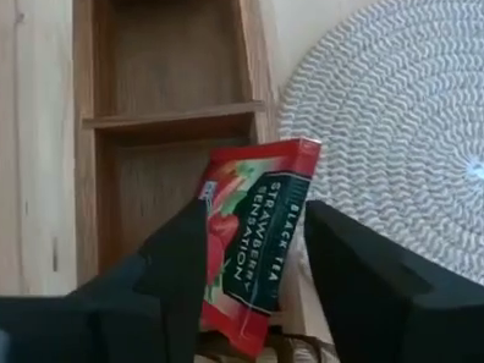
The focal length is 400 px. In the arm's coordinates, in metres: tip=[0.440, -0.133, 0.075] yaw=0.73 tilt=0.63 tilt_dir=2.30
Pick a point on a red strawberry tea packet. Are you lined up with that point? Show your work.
Red strawberry tea packet: pixel (253, 243)
Where the gripper would land, going straight down: (251, 218)
Offset right in the picture ≈ 0.000 m
Offset up in the picture ≈ -0.008 m
Picture right, in the arm's axes = (cos(yaw), sin(yaw)) = (cos(0.73), sin(0.73)) = (0.745, 0.667)
Picture up, in the arm's axes = (-sin(yaw), cos(yaw)) = (-0.667, 0.745)
Move = offset right × picture right + offset up × picture up = 0.000 × (0.745, 0.667) + (-0.008) × (-0.667, 0.745) = (0.005, -0.006) m
New position = tip + move = (0.440, -0.133) + (0.005, -0.006) = (0.445, -0.139) m
Distance to move = √(0.005² + (-0.006)²) = 0.008 m
Lined up (within 0.02 m)? 0.008 < 0.02, so yes
